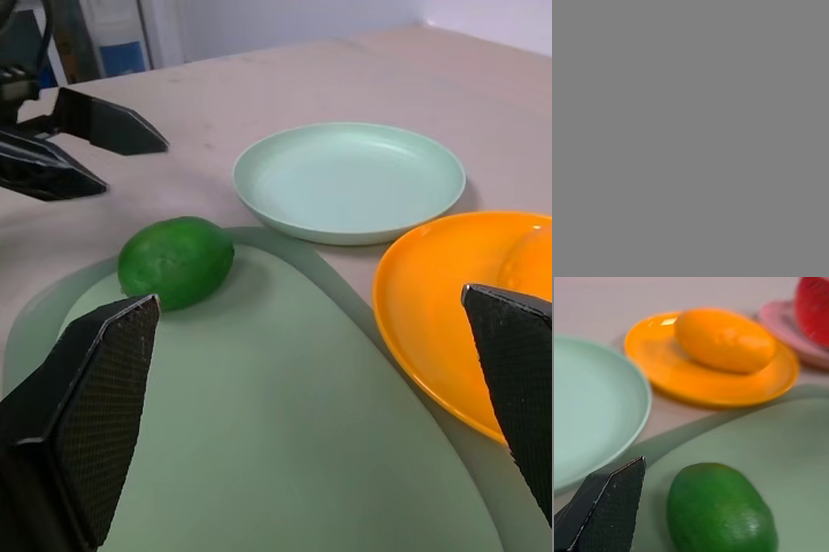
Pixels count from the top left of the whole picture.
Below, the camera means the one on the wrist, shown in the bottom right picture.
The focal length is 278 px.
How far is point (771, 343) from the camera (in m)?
0.305
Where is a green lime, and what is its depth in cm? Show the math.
Location: (721, 524)
Opposite edges: (675, 547), (764, 503)
Size in the image = √((764 - 675)² + (547 - 503)²) = 99 px
Physical size ≈ 5.4 cm
Depth = focal length · physical size / size in the image = 278 · 5.4 / 99 = 15.2 cm
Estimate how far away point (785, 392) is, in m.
0.276
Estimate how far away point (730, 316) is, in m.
0.298
